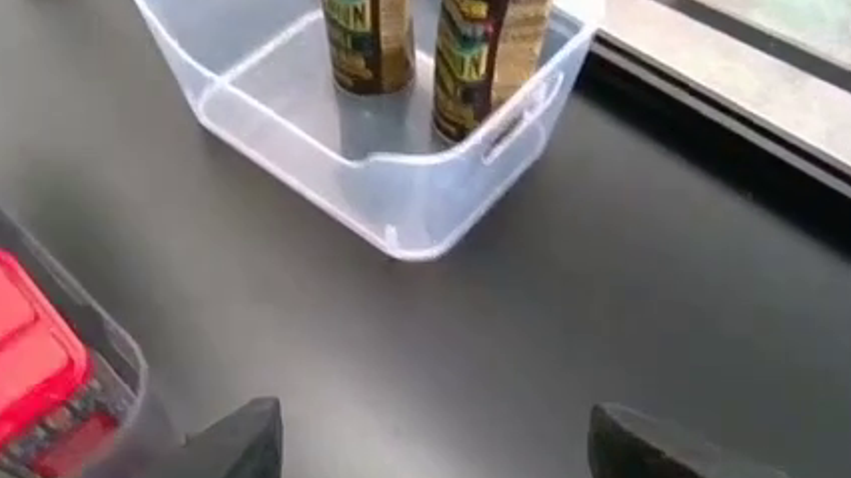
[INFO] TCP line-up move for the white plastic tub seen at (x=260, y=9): 7.9 centimeters left, then 9.1 centimeters up
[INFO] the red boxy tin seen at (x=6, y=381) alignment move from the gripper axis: 12.5 centimeters left, then 3.4 centimeters down
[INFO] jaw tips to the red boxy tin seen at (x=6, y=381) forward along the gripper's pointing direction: 8.4 centimeters
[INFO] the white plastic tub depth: 38.0 centimeters
